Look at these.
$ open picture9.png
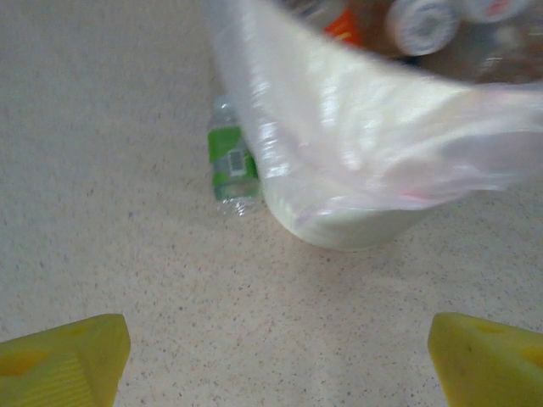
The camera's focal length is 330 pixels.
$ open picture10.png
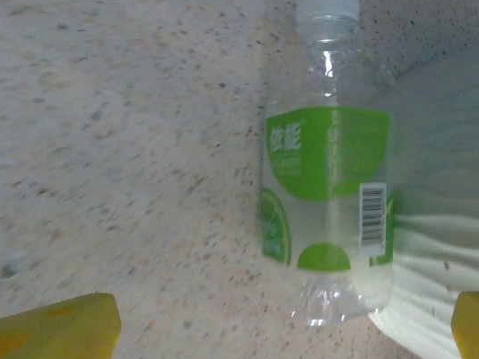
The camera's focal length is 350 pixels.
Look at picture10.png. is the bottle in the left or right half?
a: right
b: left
a: right
